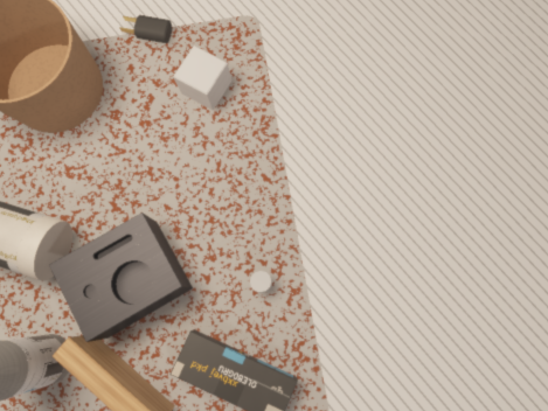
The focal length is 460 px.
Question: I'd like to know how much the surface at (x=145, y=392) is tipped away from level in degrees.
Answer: 90°

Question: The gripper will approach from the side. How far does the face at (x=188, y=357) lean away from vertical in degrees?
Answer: 90°

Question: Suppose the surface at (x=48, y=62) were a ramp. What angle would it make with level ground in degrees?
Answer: 0°

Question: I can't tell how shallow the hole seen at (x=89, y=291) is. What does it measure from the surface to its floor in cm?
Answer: 0.5 centimeters

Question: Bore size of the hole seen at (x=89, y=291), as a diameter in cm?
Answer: 1.1 centimeters

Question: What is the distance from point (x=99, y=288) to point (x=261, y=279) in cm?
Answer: 13.1 centimeters

